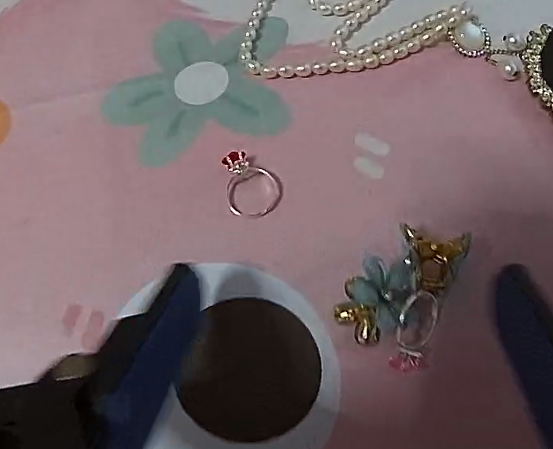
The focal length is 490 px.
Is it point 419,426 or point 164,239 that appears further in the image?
point 164,239

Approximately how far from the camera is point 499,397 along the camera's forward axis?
0.118 m

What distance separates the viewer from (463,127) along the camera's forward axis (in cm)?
15.6

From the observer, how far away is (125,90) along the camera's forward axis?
176mm

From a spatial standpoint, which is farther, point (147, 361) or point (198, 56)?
point (198, 56)

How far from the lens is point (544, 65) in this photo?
111 millimetres

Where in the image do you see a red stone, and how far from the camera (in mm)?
(249, 187), 154 mm

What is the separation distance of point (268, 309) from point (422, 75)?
0.102 meters

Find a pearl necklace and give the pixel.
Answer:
(346, 23)

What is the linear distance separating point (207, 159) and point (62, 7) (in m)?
0.125

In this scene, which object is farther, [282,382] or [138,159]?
[138,159]

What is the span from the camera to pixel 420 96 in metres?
0.164

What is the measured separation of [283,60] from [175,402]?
0.412 feet

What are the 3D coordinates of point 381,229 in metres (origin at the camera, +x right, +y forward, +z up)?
(0.032, 0.144, -0.002)

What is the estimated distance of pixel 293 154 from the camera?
0.518ft

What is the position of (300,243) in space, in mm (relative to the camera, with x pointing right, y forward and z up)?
(7, 144, -6)

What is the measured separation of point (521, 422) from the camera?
0.114 meters

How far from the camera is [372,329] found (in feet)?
0.429

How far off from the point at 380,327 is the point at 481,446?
1.76 inches
